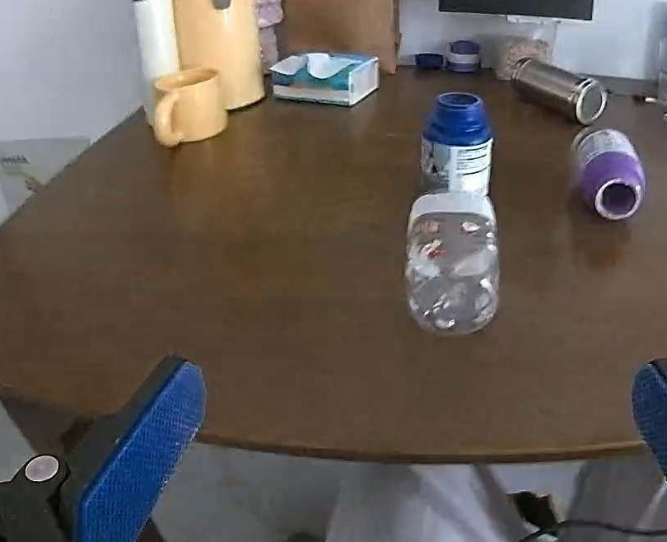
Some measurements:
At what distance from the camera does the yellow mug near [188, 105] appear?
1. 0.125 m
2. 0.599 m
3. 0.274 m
2. 0.599 m
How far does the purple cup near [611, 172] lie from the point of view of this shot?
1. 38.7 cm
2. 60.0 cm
1. 38.7 cm
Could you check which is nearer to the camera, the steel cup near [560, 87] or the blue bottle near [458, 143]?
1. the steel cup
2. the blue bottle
2. the blue bottle
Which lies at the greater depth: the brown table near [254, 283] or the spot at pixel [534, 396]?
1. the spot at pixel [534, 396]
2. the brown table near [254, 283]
2. the brown table near [254, 283]
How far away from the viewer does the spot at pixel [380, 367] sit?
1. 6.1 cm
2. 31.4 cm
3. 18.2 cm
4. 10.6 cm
2. 31.4 cm
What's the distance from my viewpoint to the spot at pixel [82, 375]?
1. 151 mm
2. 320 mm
2. 320 mm
